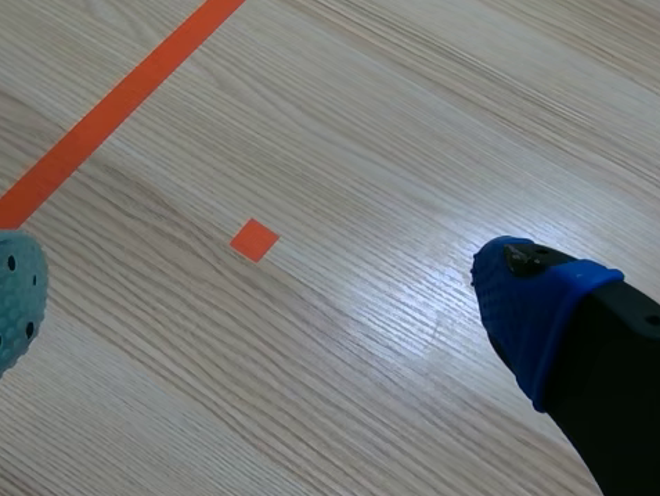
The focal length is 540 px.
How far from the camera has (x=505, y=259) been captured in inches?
3.97

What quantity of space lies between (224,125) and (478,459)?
0.230 metres

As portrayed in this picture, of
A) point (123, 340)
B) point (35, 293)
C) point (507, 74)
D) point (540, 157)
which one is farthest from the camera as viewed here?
point (507, 74)

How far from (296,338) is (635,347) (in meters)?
0.216

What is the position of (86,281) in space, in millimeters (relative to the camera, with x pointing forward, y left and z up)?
(274, 126, -18)

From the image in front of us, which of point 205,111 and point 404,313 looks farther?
point 205,111

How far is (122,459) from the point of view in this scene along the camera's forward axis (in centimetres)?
24.6

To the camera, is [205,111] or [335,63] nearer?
[205,111]

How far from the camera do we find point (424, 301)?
29.8cm

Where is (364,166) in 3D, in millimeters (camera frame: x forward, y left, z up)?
(325, -20, 48)

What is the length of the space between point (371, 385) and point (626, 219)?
194mm

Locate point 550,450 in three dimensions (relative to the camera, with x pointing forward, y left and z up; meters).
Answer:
(0.277, -0.111, -0.103)

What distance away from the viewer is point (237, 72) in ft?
1.109

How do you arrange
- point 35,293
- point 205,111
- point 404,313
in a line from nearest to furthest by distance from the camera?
point 35,293 < point 404,313 < point 205,111

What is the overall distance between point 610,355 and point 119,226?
0.261m

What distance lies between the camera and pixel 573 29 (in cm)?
39.4

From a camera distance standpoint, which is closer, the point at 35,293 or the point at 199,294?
the point at 35,293

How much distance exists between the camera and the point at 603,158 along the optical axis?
1.161 feet

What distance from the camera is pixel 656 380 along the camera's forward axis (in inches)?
2.81

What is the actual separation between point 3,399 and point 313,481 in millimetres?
151

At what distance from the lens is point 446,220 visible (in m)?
0.320

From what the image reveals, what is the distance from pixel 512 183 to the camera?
33.6 cm

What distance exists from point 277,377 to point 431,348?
0.082 metres
